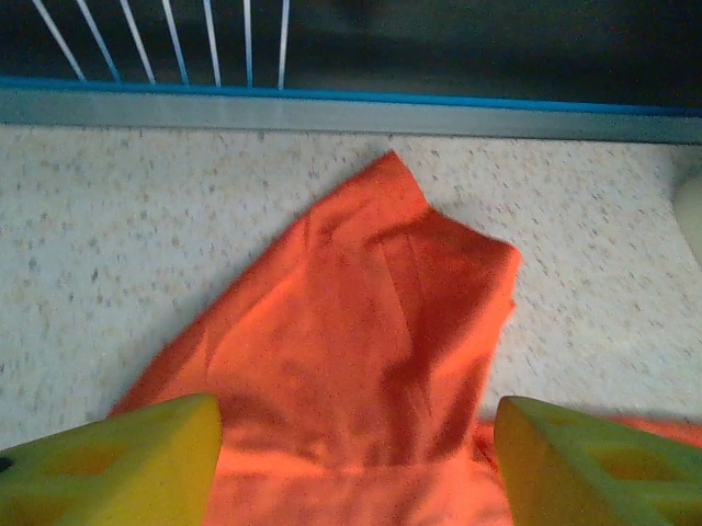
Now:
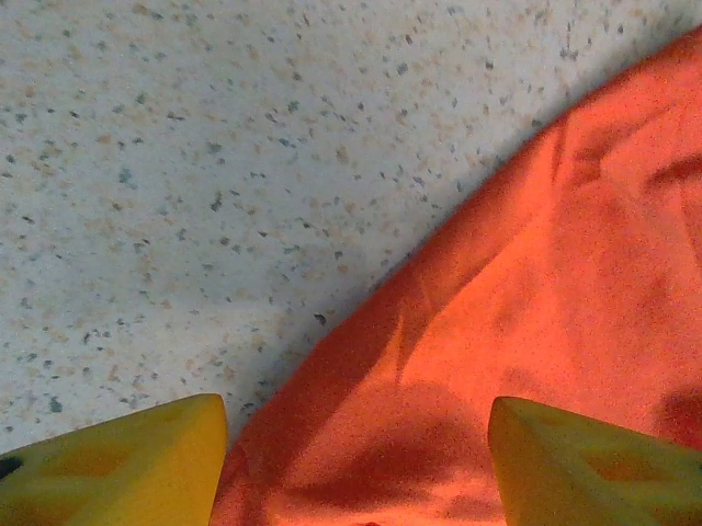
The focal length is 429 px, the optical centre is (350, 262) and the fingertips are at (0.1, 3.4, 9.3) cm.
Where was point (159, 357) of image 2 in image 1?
[54, 377]
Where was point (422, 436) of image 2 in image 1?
[228, 405]
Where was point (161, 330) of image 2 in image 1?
[56, 359]
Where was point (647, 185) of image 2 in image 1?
[363, 246]
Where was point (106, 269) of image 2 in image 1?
[18, 322]
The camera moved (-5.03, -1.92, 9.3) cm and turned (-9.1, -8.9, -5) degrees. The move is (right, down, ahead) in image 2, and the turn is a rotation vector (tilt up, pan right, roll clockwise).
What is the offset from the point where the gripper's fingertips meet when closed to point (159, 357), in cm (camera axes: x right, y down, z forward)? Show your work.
Match in image 1: (54, 377)
Lens distortion: small
Corrected for the turn = (54, 377) rotated by (9.1, 8.9, 5) degrees = (144, 279)
Parallax in y = 279 - 357 = -78 px
Pixels from centre = 279 - 262 = 17 px
Depth = (focal length * move down - pixels from centre * move ahead) / parallax = (429 * (-1.92) - 17 * 9.3) / (-78) = (-823.68 - 158.1) / (-78) = -981.78 / (-78) = 12.6 cm
Right of the camera = (x - centre x) * depth / focal length = (159 - 350) * 12.6 / 429 = -5.6 cm
Down from the camera = (y - centre y) * depth / focal length = (357 - 262) * 12.6 / 429 = 2.8 cm
Offset = (right, down, depth) - fingertips = (-5.6, 2.8, 12.6) - (0.1, 3.4, 9.3) = (-5.7, -0.6, 3.3) cm
Would closing now pinch that exact spot? no
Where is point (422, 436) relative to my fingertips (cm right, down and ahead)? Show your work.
Match in image 1: (228, 405)
Lens distortion: small
Corrected for the turn = (228, 405) rotated by (9.1, 8.9, 5) degrees = (292, 322)
Parallax in x = 292 - 422 = -130 px
Pixels from centre = 292 - 350 = -58 px
Depth = (focal length * move right - pixels from centre * move ahead) / parallax = (429 * (-5.03) - (-58) * 9.3) / (-130) = (-2157.87 - (-539.4)) / (-130) = -1618.47 / (-130) = 12.4 cm
Right of the camera = (x - centre x) * depth / focal length = (422 - 350) * 12.4 / 429 = 2.1 cm
Down from the camera = (y - centre y) * depth / focal length = (436 - 262) * 12.4 / 429 = 5.0 cm
Offset = (right, down, depth) - fingertips = (2.1, 5.0, 12.4) - (0.1, 3.4, 9.3) = (2.0, 1.6, 3.1) cm
Would closing now pinch that exact spot? no
